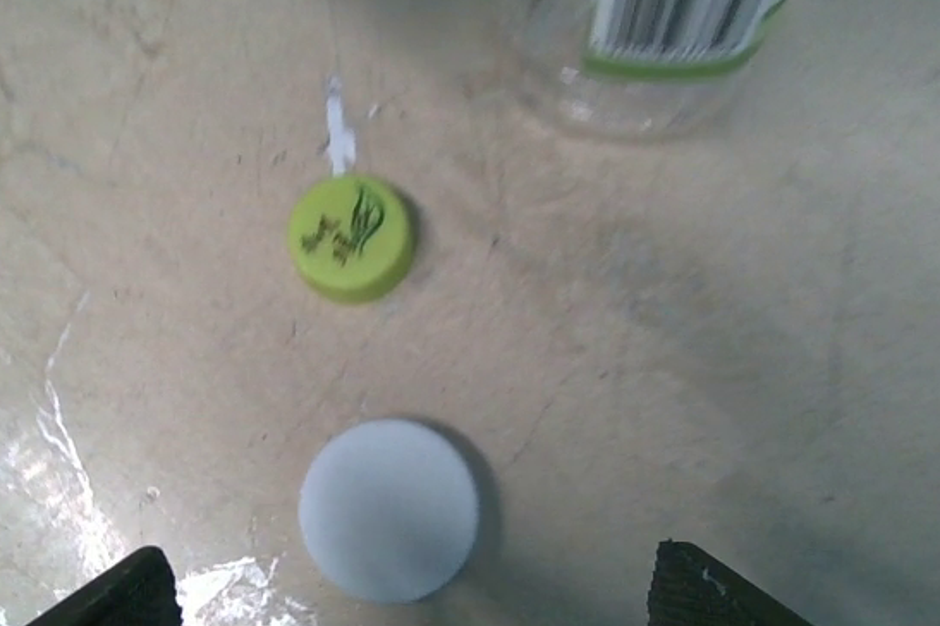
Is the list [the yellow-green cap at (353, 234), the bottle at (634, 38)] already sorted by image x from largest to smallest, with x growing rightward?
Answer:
no
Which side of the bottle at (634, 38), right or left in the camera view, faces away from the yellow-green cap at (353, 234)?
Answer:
right
